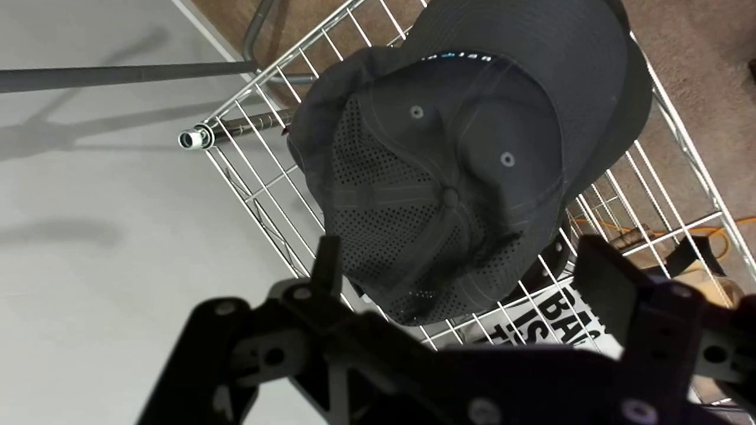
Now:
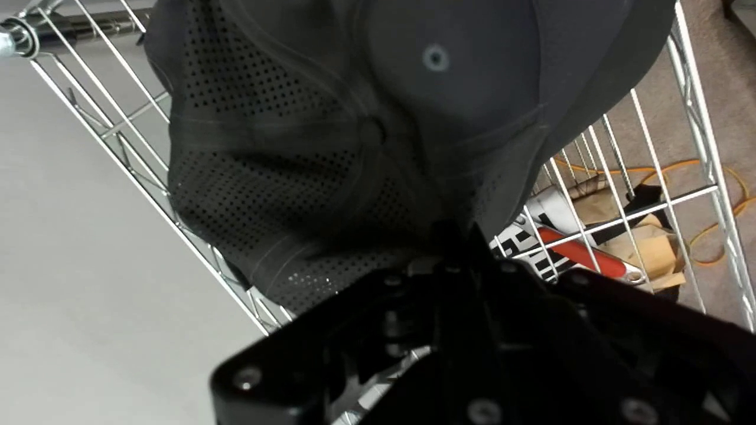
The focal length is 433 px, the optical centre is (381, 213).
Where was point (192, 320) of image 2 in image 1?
hidden
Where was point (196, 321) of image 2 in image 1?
hidden
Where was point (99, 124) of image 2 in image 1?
[243, 193]
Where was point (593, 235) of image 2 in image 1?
hidden
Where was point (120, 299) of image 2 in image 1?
hidden
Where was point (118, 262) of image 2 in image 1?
hidden
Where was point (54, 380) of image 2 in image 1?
hidden
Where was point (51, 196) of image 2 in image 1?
[177, 260]
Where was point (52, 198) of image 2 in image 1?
[179, 261]
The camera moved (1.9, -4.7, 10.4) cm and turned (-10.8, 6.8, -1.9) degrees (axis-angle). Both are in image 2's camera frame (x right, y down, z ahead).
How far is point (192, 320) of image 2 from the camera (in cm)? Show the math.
Same point in image 1: hidden, so can't triangulate
Depth ≈ 67.9 cm
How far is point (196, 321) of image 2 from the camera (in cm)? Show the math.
Same point in image 1: hidden, so can't triangulate
Depth ≈ 68.7 cm
